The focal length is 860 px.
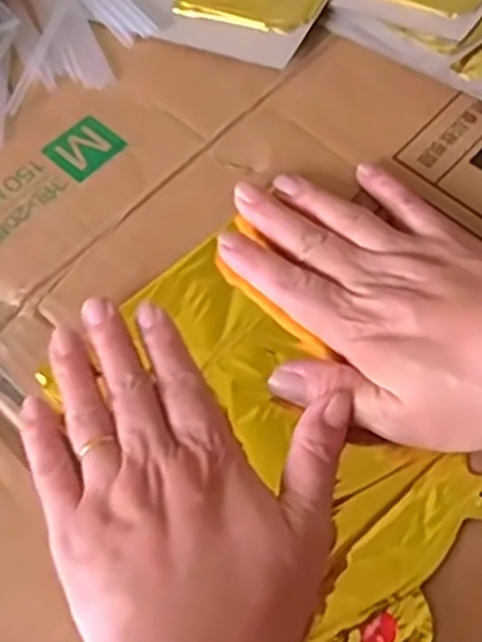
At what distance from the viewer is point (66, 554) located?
32.9 cm

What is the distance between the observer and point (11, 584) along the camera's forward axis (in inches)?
13.66

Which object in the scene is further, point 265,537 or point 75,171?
point 75,171

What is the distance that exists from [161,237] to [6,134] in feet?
0.367

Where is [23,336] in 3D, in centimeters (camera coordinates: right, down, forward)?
(-9.8, 0.6, 39.6)

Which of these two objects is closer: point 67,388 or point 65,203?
point 67,388

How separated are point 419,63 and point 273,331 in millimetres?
163

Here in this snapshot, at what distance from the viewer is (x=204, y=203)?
419 mm

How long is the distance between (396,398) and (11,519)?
6.30 inches

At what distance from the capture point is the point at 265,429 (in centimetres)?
36.8

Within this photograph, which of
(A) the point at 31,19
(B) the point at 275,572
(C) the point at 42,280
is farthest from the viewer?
(A) the point at 31,19

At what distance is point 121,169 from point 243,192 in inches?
2.80

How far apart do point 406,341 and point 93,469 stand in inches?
5.16

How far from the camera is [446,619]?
0.331 meters

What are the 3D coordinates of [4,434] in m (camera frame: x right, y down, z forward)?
(-0.099, 0.046, 0.376)

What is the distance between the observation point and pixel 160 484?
1.081ft

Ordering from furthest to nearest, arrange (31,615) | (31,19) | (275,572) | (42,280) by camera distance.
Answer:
(31,19), (42,280), (31,615), (275,572)

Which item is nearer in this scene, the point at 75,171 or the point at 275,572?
the point at 275,572

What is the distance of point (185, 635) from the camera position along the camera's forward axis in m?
0.286

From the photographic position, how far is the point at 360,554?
0.341 metres

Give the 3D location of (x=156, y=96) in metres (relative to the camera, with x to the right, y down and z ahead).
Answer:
(-0.046, -0.121, 0.454)

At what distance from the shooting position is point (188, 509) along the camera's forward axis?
318mm

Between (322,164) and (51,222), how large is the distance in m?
0.137
